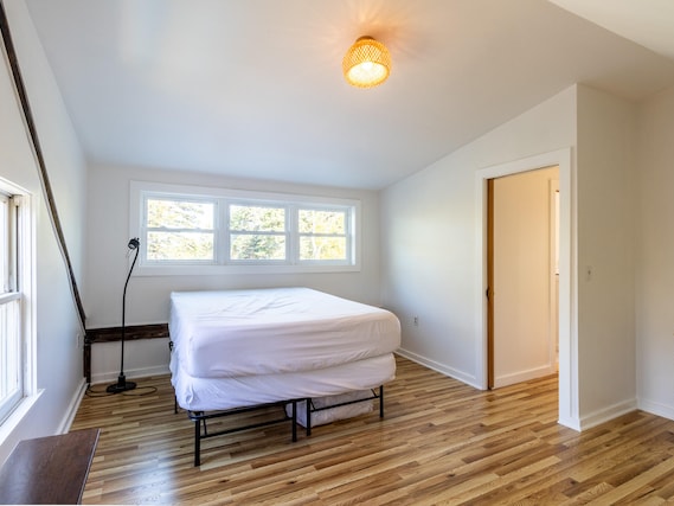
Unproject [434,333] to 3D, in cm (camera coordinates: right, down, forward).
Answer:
(109, 90, 403)

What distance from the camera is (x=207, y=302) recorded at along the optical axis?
3.21 meters

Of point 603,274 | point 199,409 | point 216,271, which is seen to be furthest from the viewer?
point 216,271

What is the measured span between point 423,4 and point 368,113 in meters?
1.10

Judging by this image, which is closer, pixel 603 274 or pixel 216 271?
pixel 603 274

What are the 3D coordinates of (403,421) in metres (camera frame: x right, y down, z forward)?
(0.51, 1.29, 2.78)

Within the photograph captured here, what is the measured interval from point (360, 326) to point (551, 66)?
2224mm

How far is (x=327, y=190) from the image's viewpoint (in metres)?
4.79

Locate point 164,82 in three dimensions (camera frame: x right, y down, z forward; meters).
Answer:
(-1.18, -1.16, 2.54)

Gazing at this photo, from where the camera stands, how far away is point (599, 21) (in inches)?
76.6

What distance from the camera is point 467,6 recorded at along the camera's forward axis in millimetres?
1977

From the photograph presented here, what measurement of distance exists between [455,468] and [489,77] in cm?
260

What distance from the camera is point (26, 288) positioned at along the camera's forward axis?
6.57 feet

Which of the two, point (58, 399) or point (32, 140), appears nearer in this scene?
point (32, 140)

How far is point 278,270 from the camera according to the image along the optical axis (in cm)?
457

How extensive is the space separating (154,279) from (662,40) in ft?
14.9

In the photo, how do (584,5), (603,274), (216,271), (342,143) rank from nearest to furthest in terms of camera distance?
1. (584,5)
2. (603,274)
3. (342,143)
4. (216,271)

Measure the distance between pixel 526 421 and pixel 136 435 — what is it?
2857 millimetres

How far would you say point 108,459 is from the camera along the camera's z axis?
90.5 inches

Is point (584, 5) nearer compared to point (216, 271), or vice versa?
point (584, 5)

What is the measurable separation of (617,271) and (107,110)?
13.8ft

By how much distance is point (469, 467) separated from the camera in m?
2.16

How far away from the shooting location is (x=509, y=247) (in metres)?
3.56
